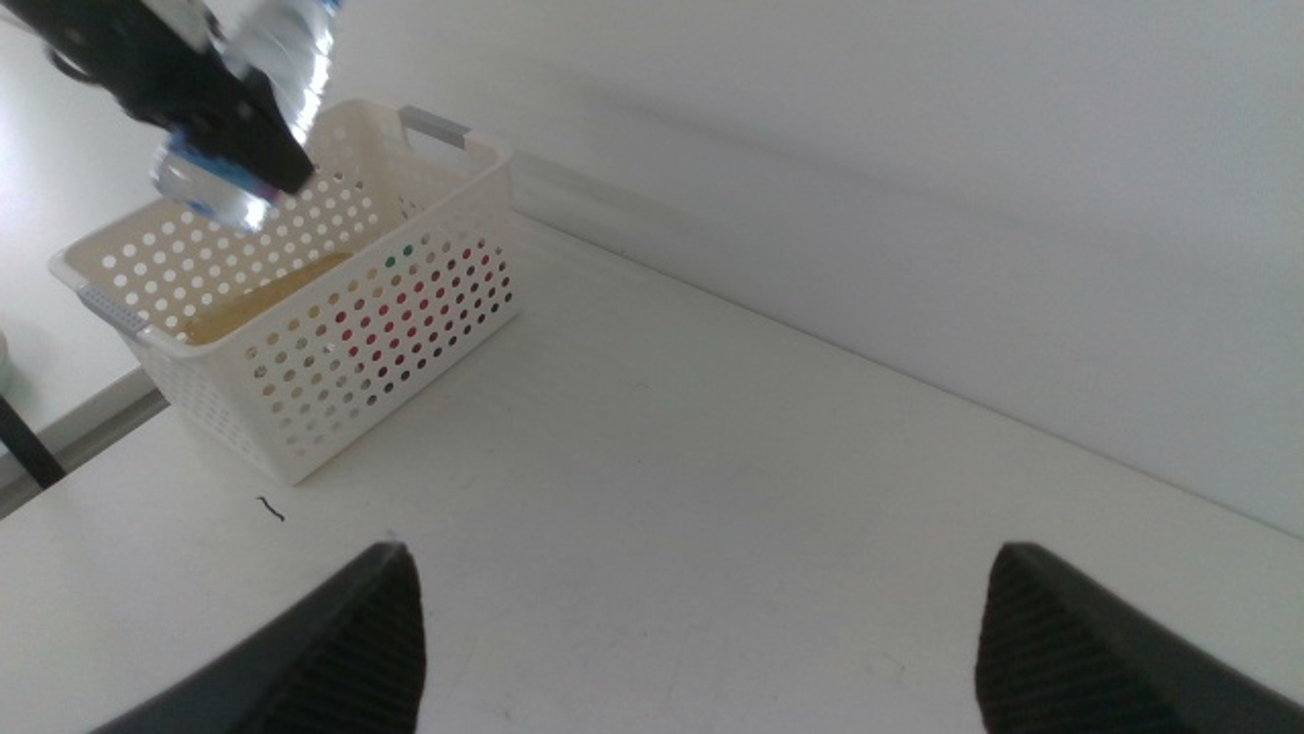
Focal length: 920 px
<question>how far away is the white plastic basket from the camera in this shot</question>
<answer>The camera is 76.4 centimetres from the white plastic basket.</answer>
